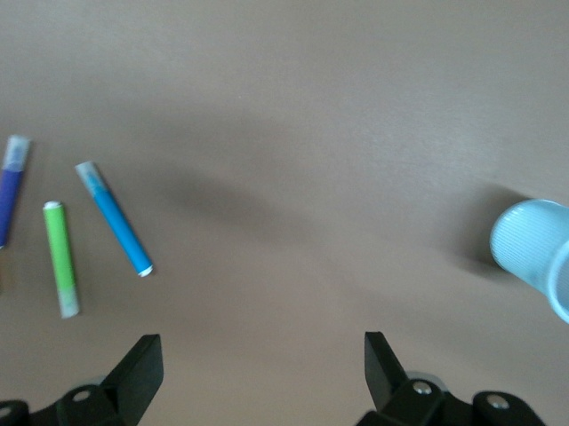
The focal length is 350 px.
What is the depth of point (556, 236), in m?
0.261
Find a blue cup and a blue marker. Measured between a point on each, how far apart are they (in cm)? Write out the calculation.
Blue cup: at (533, 253), depth ≈ 28.2 cm
Blue marker: at (114, 219), depth ≈ 35.3 cm
Difference across the image ≈ 38.3 cm
Depth difference = 35.3 - 28.2 = 7.1 cm
Straight-line distance = √(difference across the image² + depth difference²) = √(38.3² + 7.1²) = 39.0 cm
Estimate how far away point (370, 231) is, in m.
0.352
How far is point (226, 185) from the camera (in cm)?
35.0
